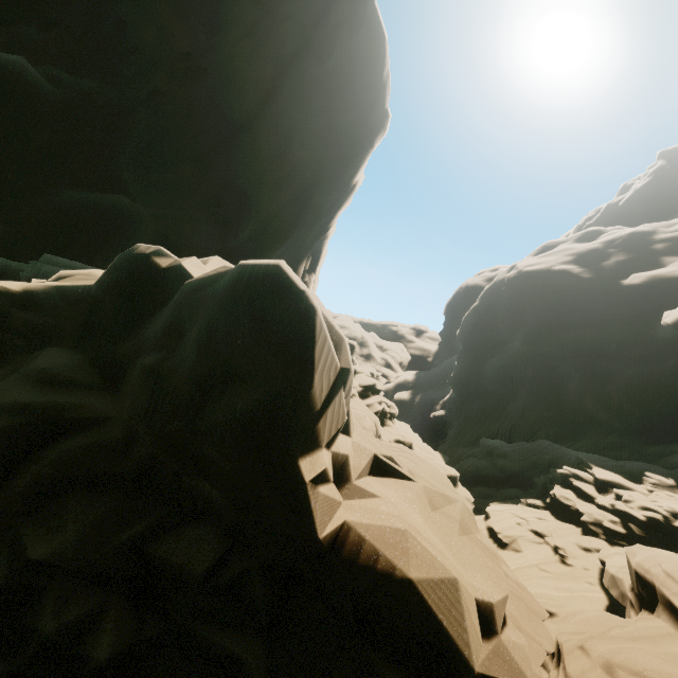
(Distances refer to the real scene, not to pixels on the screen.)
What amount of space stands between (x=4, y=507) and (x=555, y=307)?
142 feet

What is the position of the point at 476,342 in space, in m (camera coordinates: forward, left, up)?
(54.69, -22.13, -0.60)

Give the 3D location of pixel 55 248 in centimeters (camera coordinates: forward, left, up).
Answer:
(1369, 1144, 366)

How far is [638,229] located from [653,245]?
4323 millimetres

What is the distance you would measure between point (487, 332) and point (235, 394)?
54.2 meters

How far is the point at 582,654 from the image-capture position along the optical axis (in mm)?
8531

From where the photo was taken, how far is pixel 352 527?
3.34m

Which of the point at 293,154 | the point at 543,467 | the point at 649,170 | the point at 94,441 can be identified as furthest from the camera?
the point at 649,170

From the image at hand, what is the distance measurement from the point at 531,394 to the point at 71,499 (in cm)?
4162

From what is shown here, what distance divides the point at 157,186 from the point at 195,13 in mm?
8011

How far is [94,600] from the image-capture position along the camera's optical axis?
3098mm

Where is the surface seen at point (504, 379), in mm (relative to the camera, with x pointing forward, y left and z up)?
(43656, -21351, -5252)

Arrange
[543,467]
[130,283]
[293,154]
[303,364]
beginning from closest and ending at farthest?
[303,364] → [130,283] → [293,154] → [543,467]

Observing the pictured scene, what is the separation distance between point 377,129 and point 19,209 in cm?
1797

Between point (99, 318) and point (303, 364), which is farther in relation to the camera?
point (99, 318)

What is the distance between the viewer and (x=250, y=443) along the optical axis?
8.71 feet

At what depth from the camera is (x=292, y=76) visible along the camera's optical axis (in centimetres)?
1625

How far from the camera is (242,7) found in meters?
15.4

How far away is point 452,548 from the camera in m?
4.14

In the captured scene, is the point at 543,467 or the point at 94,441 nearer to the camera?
the point at 94,441

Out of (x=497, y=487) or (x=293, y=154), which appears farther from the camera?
(x=497, y=487)

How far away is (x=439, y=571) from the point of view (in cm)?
318

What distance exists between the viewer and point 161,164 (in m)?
16.3
